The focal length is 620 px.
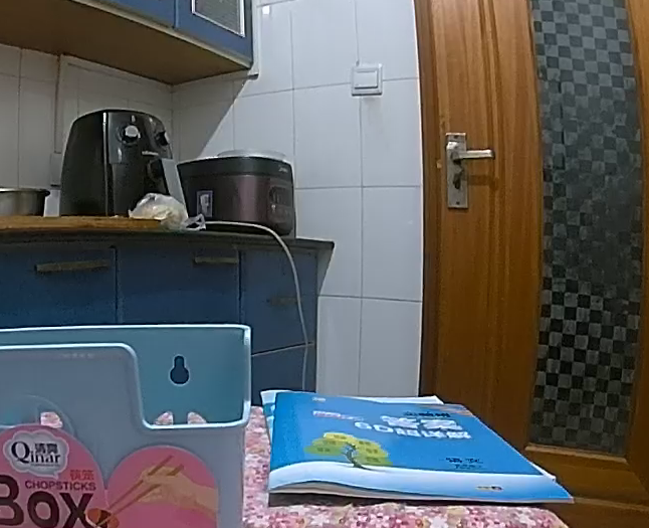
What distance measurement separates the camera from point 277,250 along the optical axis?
1488mm

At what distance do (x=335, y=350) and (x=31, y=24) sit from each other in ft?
3.803

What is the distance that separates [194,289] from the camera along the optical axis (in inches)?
47.32

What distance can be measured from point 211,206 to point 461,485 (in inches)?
49.65

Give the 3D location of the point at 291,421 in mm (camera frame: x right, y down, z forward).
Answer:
(-27, 130, 498)

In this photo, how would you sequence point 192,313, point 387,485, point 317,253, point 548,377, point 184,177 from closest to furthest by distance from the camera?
point 387,485 → point 192,313 → point 548,377 → point 184,177 → point 317,253

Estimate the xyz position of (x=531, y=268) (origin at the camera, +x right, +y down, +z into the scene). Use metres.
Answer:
(0.485, -0.013, 1.404)

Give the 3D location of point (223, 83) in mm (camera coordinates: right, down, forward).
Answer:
(-287, -572, 1858)

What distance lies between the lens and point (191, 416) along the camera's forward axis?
1.023 feet

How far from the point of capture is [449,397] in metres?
1.447

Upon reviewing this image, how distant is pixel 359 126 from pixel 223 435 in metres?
1.503

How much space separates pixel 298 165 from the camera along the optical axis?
1754mm

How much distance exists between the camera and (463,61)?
144.8 centimetres

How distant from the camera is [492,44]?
1428mm

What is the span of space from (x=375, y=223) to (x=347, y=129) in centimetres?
27.8

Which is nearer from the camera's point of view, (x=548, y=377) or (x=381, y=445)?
(x=381, y=445)

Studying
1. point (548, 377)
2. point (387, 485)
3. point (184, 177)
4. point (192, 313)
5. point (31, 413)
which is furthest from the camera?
point (184, 177)

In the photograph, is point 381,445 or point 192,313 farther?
point 192,313

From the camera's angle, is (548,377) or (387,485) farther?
(548,377)

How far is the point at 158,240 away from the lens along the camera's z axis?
3.611ft

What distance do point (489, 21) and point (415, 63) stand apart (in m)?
0.257

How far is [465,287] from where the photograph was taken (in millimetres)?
1442

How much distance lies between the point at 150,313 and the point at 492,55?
1014 millimetres
